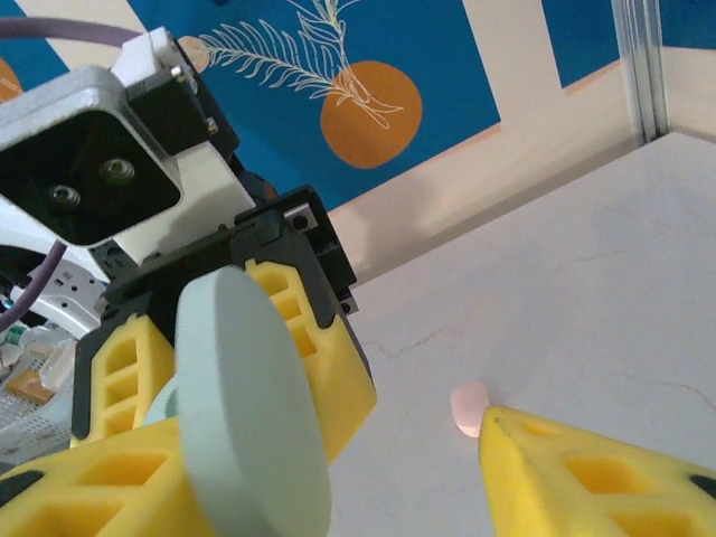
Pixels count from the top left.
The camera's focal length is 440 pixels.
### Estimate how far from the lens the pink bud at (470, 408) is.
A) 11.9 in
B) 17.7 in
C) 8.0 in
B) 17.7 in

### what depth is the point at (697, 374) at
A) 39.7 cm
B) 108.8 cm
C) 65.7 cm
A) 39.7 cm

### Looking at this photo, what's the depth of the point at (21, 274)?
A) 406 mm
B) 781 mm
A) 406 mm

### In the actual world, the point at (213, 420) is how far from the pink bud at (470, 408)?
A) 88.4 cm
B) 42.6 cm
B) 42.6 cm

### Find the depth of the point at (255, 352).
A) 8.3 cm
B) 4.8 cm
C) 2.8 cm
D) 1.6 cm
A) 8.3 cm

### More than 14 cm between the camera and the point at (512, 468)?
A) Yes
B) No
B) No

